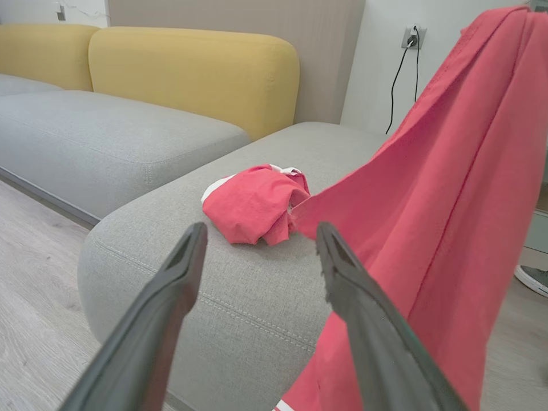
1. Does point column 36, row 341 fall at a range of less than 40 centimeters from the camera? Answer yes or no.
no
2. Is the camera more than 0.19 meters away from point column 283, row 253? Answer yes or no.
yes
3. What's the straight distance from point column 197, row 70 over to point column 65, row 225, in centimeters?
Roughly 81.7 centimeters.
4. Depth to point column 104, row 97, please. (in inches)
Maybe 50.7 inches.
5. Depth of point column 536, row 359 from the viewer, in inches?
About 28.7 inches.
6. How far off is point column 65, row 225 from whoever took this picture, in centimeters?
Roughly 99.7 centimeters from the viewpoint.
